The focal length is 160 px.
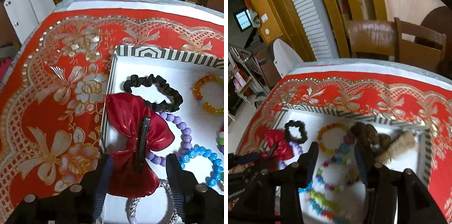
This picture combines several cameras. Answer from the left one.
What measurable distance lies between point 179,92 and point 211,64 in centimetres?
7.2

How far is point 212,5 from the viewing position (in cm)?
52.7

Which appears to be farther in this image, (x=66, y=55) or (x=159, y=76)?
(x=66, y=55)

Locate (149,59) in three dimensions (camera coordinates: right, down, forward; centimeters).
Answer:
(5.1, -7.5, 21.2)

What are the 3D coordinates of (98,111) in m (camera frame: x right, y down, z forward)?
(-0.017, -0.001, 0.200)

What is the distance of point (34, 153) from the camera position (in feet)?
0.60

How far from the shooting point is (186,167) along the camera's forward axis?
0.16 m

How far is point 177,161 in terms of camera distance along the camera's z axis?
101 millimetres

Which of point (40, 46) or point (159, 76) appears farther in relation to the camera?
point (40, 46)

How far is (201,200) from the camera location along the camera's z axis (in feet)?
0.20

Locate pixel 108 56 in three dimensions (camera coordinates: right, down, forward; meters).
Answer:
(-0.008, -0.088, 0.242)

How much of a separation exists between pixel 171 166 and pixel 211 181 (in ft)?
0.30

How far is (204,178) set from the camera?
149mm

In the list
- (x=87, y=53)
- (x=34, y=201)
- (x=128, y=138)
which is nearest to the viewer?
(x=34, y=201)

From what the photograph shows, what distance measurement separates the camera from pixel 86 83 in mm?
221

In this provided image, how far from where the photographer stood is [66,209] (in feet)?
0.21

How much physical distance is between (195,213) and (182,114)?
14.6 cm

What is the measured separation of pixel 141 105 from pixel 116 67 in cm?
7.9

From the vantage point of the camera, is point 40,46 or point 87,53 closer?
point 87,53

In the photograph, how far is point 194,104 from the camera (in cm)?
19.1

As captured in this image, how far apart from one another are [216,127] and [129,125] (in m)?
0.12

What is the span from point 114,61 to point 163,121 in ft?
0.31

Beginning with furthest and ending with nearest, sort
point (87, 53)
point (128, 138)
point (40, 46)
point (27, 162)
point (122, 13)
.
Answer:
point (122, 13) → point (40, 46) → point (87, 53) → point (27, 162) → point (128, 138)
